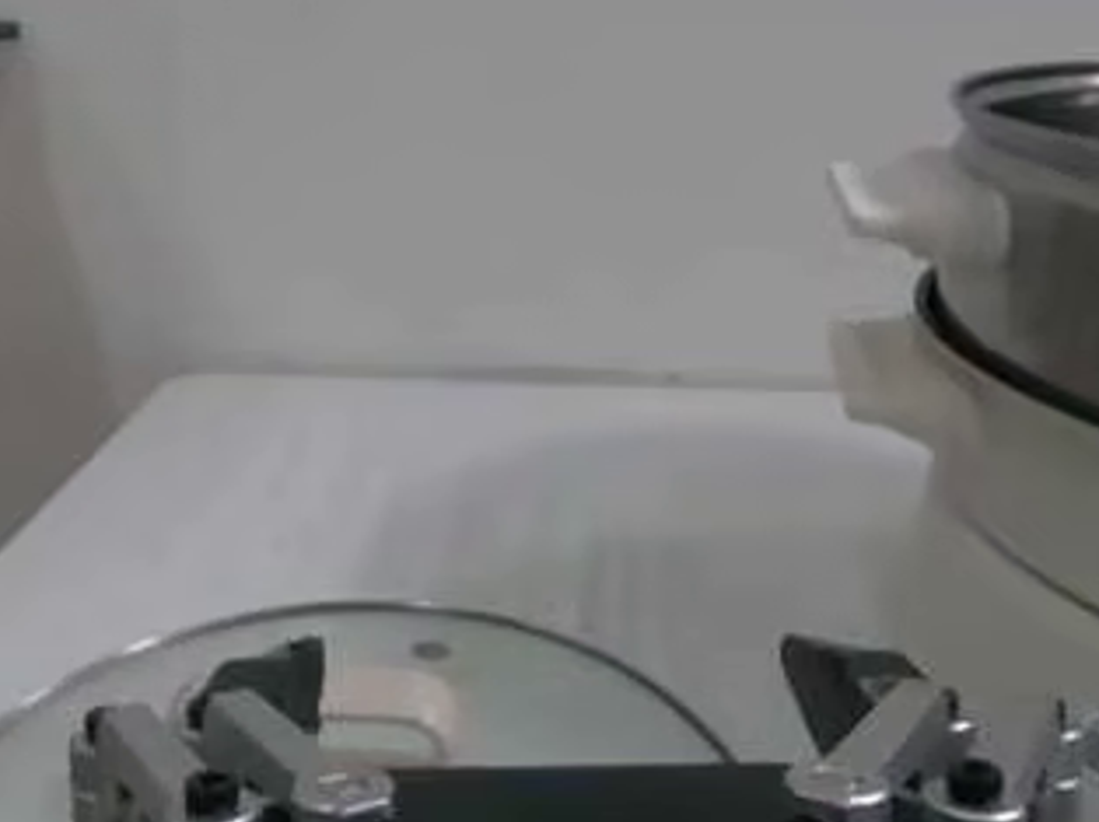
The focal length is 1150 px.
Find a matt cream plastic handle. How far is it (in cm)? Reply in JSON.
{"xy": [918, 204], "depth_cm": 34.0}
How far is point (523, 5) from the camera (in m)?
0.657
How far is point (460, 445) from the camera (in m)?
0.643
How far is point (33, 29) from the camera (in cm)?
69.2
